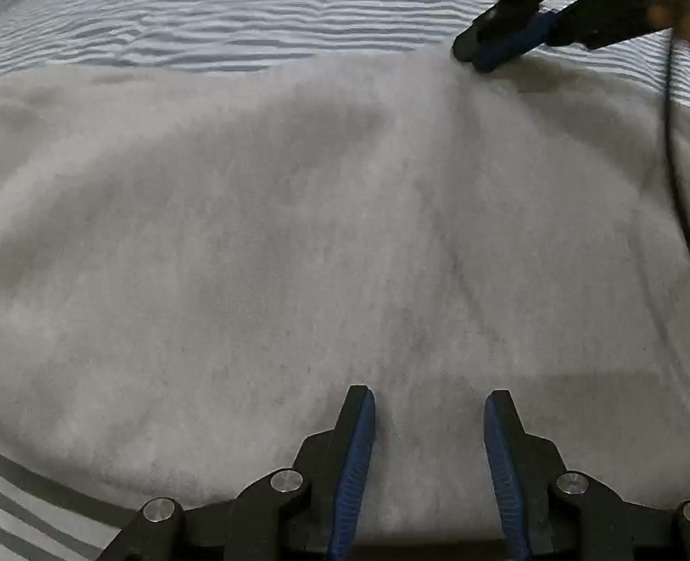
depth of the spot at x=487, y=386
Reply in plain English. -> From where the picture was taken, the spot at x=487, y=386 is about 0.123 m away.
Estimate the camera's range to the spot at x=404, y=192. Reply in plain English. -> The spot at x=404, y=192 appears at a camera distance of 0.162 m.
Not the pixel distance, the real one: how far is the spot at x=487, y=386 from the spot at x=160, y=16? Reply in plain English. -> A straight line from the spot at x=487, y=386 to the spot at x=160, y=16 would be 0.403 m long.
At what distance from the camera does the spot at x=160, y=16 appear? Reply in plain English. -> The spot at x=160, y=16 is at a depth of 0.317 m.
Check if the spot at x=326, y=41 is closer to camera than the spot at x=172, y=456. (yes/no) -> no
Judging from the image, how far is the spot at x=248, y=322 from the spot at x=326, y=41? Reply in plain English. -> The Euclidean distance from the spot at x=248, y=322 to the spot at x=326, y=41 measures 0.219 m.
